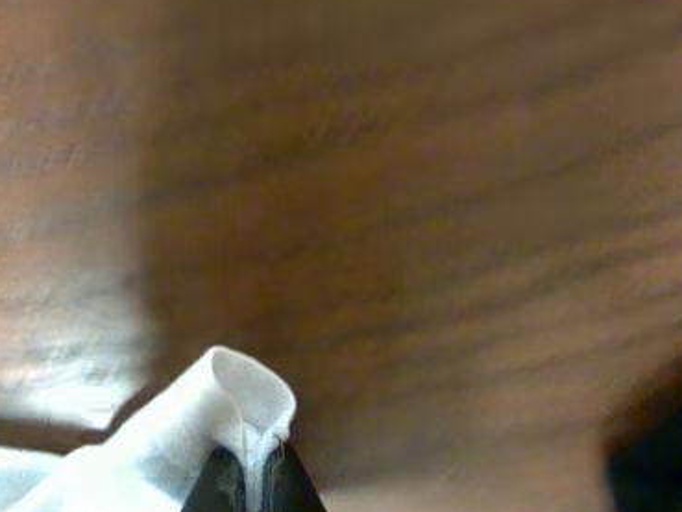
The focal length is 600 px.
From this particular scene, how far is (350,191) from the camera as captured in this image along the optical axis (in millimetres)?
90

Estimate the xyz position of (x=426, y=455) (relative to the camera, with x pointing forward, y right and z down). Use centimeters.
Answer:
(10.2, 1.4, 3.3)

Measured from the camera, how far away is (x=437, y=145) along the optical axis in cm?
8.9

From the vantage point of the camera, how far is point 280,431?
95mm

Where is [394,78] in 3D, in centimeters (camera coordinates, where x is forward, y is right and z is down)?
(8.7, 0.7, -2.5)

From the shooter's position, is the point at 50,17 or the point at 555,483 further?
the point at 555,483

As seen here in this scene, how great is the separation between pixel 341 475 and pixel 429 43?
7.0cm

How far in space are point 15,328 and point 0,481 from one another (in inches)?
1.08

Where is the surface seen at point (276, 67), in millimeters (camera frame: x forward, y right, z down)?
(85, -9, -27)

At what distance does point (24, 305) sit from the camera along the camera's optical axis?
9.0cm

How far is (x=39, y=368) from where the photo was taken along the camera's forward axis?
0.304ft

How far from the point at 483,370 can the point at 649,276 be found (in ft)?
0.092

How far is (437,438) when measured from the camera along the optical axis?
0.102 meters

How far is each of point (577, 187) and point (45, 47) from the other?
79 millimetres

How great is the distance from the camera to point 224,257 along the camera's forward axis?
0.298 ft

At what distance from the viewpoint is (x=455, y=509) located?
0.105 m

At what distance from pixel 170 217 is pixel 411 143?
0.037 metres

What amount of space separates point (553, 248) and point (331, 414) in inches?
1.69

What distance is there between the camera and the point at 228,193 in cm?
8.8
